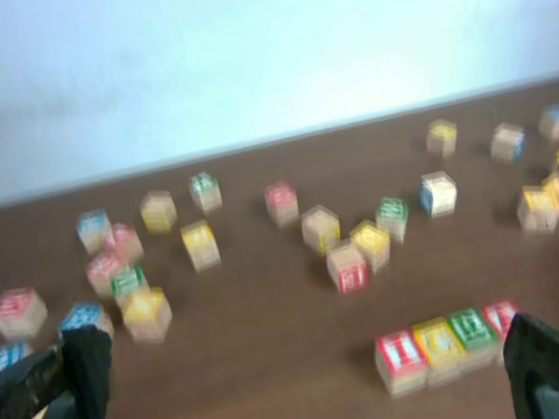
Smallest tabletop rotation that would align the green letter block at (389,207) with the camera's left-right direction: 76°
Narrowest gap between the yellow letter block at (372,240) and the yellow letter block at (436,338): 7.4 centimeters
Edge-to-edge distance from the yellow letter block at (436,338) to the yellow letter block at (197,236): 22.2 centimeters
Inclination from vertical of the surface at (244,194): 90°
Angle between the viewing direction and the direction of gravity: 53°
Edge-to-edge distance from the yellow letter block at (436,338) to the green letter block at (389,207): 11.3 centimeters
